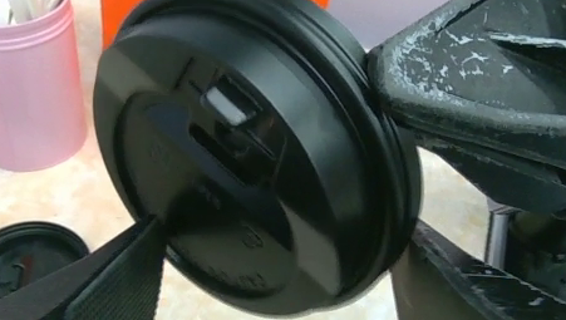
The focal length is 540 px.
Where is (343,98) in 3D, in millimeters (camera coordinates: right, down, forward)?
(11, -12, 103)

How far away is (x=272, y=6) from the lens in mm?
104

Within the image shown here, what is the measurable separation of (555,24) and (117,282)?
12.2 centimetres

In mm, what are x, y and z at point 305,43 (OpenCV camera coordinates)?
(4, -22, 102)

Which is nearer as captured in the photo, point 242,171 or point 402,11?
point 242,171

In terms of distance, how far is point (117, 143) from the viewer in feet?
0.441

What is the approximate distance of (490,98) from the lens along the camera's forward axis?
0.113 metres

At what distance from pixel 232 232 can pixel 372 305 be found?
0.372 m

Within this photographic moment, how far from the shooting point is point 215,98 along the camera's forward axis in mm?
105

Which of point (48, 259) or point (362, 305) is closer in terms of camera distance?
point (48, 259)

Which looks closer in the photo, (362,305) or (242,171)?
(242,171)

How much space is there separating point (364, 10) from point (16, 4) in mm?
507

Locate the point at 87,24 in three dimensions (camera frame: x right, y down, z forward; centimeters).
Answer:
(-25.4, -17.5, 69.5)

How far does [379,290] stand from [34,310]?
42.6cm

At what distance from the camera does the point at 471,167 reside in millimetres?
129

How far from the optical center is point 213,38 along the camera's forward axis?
0.103 metres

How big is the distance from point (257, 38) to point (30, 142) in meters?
0.445

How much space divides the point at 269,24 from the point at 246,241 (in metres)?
0.047

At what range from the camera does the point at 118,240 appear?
12.0 cm

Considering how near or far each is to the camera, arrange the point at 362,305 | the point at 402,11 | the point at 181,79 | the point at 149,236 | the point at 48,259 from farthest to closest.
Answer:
the point at 402,11
the point at 362,305
the point at 48,259
the point at 149,236
the point at 181,79

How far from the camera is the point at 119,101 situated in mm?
124

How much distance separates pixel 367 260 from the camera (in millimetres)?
111

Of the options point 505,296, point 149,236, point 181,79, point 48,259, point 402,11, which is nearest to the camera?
point 505,296
